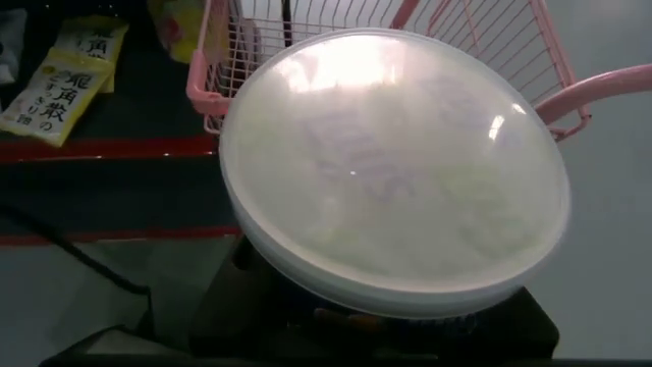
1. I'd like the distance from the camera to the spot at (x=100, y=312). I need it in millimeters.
~984 millimetres
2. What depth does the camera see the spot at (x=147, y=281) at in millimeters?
~1018 millimetres
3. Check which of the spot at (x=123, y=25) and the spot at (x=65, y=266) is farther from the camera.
the spot at (x=65, y=266)
